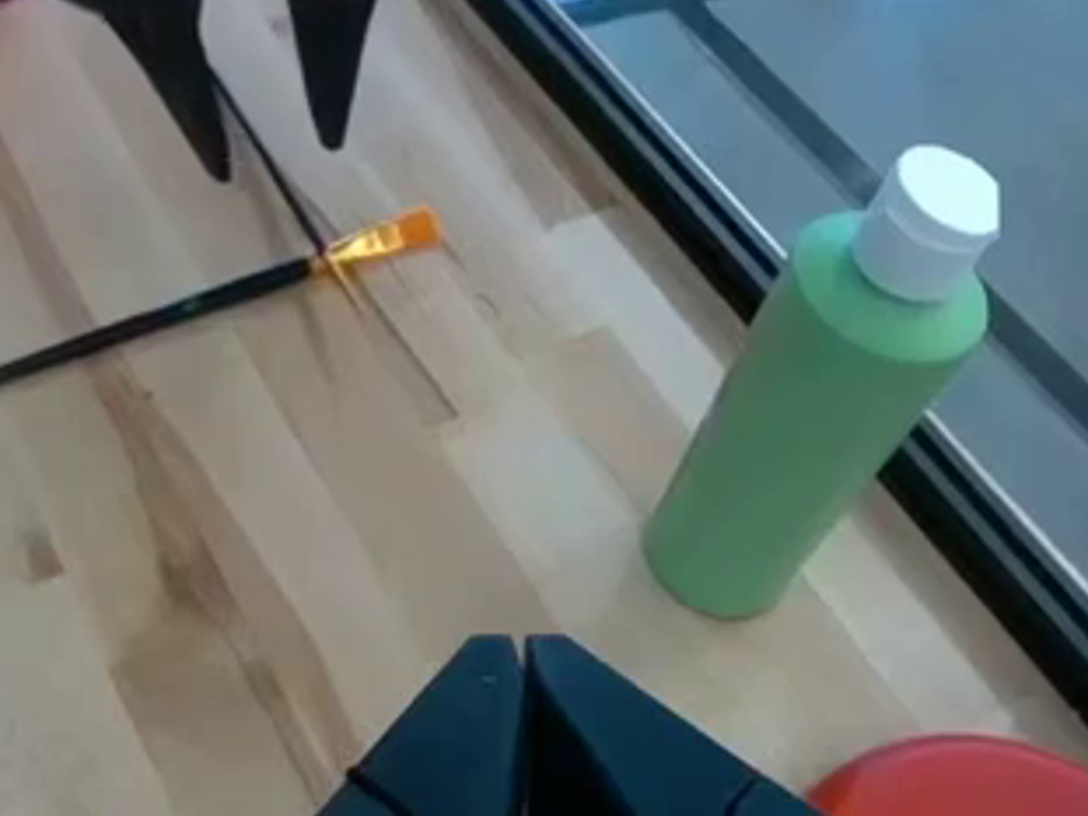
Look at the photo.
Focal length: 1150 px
[request] To move the workstation away from the middle of the image, do I slide it right or left?
[reply] left
[request] If I want to set a napkin beside the workstation on the side away from the green bottle near (x=872, y=313), which side of the workstation is that in the image, left or right?
[reply] left
[request] What sign is the green bottle near (x=872, y=313)'s horizontal offset from centre if rightward counts as positive, positive or negative?
[reply] positive
